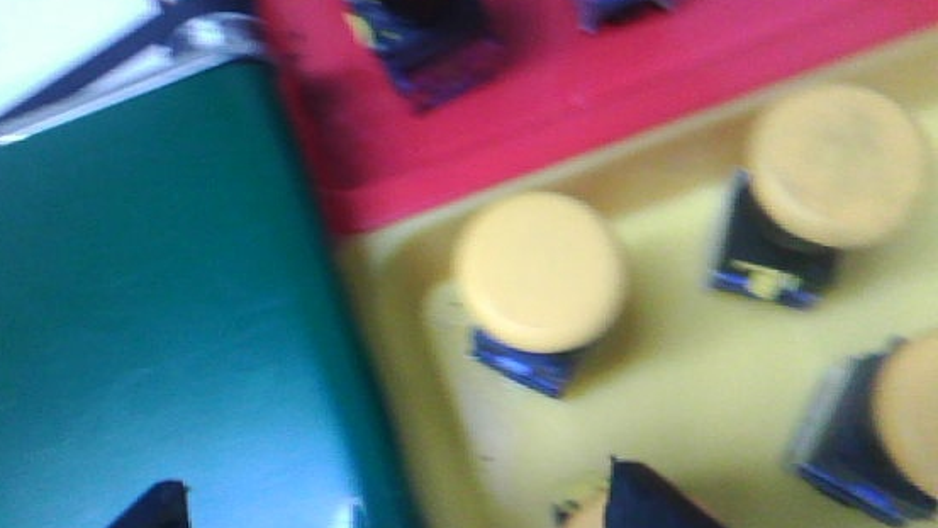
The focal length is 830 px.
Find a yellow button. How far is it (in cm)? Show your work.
Location: (540, 269)
Edge pixels: (515, 195), (566, 350)
Apparent size = √((566 - 515)² + (350 - 195)²) = 163 px
Physical size ≈ 3.8 cm
Depth = focal length · physical size / apparent size = 830 · 3.8 / 163 = 19.3 cm
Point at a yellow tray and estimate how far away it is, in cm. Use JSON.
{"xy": [694, 391], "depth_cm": 25.4}
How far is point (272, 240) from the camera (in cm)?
21.3
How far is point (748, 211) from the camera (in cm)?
22.4
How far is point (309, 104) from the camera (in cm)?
29.5
